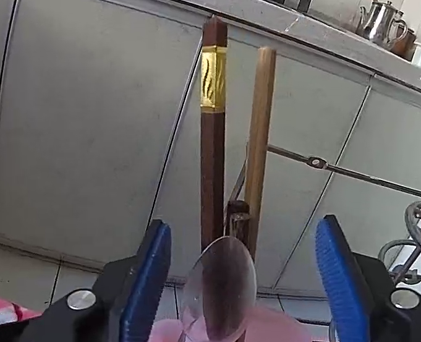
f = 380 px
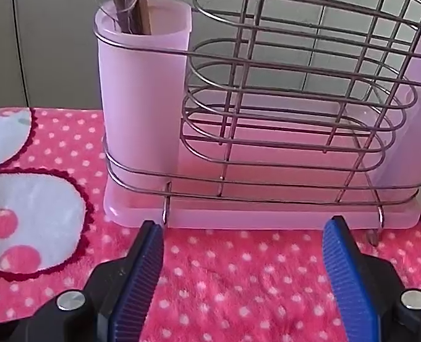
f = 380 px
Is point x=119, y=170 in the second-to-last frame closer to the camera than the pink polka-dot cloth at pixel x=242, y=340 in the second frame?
no

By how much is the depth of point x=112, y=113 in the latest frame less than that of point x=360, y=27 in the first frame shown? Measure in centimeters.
81.3 cm

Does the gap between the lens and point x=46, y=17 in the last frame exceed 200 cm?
no

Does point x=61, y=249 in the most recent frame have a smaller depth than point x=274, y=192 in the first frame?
yes

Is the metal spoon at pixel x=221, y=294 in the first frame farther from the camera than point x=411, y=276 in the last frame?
no

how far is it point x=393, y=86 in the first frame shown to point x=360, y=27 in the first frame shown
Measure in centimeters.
approximately 35.0 cm

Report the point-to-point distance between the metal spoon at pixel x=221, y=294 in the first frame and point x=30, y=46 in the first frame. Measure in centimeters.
approximately 70.9 cm

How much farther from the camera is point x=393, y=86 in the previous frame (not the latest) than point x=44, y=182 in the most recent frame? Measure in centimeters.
48.0 cm

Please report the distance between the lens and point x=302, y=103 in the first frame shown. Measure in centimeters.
approximately 80.0 cm

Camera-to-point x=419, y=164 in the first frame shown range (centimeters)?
approximately 92.8 cm

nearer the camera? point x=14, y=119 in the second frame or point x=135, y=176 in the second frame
point x=135, y=176 in the second frame

